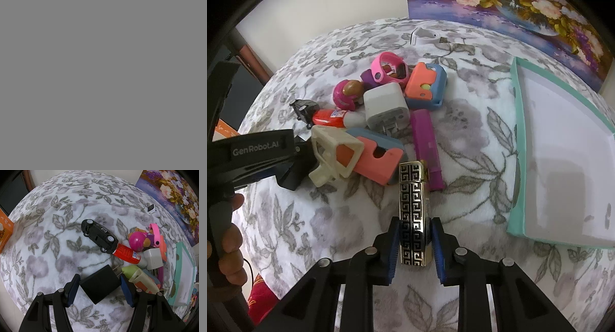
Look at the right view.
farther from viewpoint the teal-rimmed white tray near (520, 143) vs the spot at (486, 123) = the spot at (486, 123)
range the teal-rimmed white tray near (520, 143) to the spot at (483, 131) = 4.1 centimeters
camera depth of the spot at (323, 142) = 11.0 centimeters
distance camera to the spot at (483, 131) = 14.3 centimeters
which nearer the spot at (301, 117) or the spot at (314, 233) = the spot at (314, 233)
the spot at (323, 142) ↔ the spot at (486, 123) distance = 15.6 centimeters
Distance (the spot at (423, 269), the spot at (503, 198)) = 9.3 centimeters
